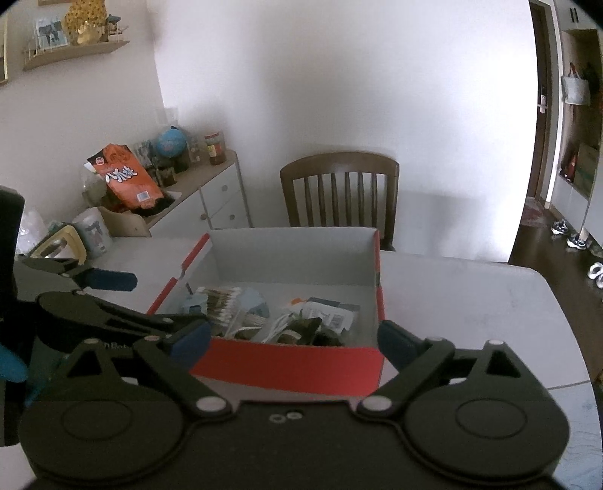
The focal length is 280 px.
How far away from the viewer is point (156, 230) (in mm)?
770

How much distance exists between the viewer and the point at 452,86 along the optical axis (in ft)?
2.52

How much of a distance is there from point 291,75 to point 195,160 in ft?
1.96

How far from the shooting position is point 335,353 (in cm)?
25.0

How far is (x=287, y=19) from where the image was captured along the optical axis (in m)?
0.78

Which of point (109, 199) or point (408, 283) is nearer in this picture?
point (408, 283)

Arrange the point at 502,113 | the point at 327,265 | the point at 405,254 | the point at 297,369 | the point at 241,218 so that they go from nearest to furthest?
1. the point at 297,369
2. the point at 327,265
3. the point at 405,254
4. the point at 502,113
5. the point at 241,218

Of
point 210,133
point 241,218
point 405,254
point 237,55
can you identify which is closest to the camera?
point 405,254

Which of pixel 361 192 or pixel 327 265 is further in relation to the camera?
pixel 361 192

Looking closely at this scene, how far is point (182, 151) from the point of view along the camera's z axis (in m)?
1.15

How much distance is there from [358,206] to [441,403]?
3.744 ft

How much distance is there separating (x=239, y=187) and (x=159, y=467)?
1286mm

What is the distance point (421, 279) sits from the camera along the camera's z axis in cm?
45.6

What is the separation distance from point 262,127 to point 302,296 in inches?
35.04

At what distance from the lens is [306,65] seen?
34.83 inches

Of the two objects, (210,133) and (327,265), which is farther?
(210,133)

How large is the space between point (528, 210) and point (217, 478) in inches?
118.13

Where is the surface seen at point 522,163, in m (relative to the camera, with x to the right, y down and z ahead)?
(0.932, -0.391, 0.823)

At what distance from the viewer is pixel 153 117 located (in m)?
1.07

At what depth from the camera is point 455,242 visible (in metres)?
1.13

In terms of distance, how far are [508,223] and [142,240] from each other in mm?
1432

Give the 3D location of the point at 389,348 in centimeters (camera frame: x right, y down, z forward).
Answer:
(3.9, 3.7, 10.8)

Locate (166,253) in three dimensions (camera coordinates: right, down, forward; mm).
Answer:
(-321, -13, 644)
